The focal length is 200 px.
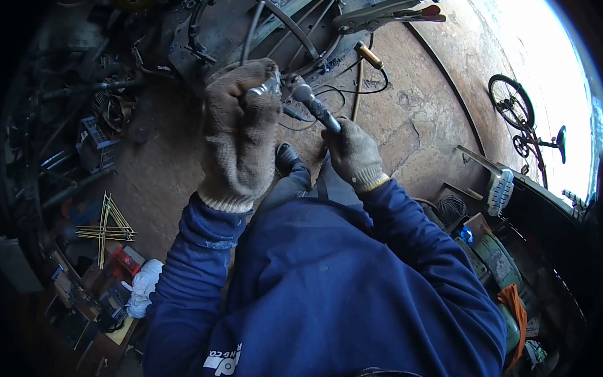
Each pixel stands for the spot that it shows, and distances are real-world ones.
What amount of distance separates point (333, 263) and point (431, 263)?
0.167 meters

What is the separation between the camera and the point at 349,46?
268 mm

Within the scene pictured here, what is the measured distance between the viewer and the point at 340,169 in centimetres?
34.9

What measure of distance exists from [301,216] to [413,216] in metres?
0.198

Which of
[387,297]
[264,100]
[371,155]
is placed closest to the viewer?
[264,100]

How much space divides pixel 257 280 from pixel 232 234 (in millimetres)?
74

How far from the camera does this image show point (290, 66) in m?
0.283

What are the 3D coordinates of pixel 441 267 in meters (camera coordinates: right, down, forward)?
(0.210, 0.116, 0.234)

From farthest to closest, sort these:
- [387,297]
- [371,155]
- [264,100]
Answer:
[371,155], [387,297], [264,100]

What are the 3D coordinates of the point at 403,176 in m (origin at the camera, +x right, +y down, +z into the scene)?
(0.662, -0.082, 1.208)

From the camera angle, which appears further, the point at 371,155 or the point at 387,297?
the point at 371,155

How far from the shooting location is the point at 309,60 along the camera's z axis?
28.0 centimetres

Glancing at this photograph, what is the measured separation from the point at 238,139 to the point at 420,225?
1.037 feet

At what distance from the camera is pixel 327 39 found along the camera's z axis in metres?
0.261

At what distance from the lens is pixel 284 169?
1.165 m

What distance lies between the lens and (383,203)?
329mm

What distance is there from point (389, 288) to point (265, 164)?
0.180 meters

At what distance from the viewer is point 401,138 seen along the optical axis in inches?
44.51

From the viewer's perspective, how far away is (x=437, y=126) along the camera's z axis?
106.5 cm

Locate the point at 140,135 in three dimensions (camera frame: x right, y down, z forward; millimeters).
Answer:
(-1098, -376, 1034)

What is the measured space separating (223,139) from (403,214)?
0.308 m

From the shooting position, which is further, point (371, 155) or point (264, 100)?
point (371, 155)
